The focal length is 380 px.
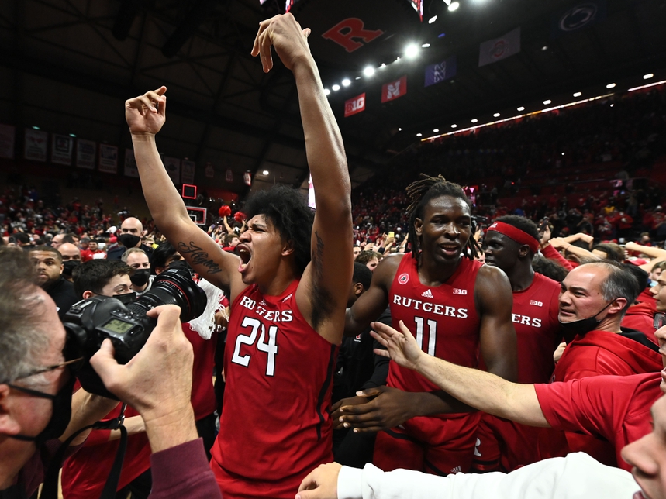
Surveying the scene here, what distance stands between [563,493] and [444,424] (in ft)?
3.39

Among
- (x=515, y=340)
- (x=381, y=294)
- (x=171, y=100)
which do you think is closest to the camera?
(x=515, y=340)

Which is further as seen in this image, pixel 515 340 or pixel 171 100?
pixel 171 100

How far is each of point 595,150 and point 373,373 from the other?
20.0m

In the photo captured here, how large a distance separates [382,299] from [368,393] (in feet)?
2.52

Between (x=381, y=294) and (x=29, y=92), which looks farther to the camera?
(x=29, y=92)

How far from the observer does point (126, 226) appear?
6.00 m

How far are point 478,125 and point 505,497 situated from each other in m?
24.6

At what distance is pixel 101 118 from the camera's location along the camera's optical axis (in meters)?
17.7

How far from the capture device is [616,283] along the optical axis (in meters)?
2.16

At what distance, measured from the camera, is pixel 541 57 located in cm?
1554

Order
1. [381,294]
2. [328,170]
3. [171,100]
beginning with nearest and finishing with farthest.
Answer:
[328,170], [381,294], [171,100]

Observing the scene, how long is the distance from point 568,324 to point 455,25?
14.5m

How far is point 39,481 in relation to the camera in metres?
1.07

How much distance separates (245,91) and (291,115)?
9.70ft

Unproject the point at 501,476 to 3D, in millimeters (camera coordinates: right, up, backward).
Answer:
(550, -746, -1262)

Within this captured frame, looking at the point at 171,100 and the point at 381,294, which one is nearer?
the point at 381,294

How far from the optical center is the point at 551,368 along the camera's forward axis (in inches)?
106

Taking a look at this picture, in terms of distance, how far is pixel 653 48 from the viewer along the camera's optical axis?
559 inches

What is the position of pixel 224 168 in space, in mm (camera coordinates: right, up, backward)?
(-6373, 4735, -22174)

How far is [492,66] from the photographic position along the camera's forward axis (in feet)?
53.2

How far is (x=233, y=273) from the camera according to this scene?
208 cm

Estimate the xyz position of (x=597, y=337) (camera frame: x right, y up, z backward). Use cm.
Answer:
(139, -46, -203)
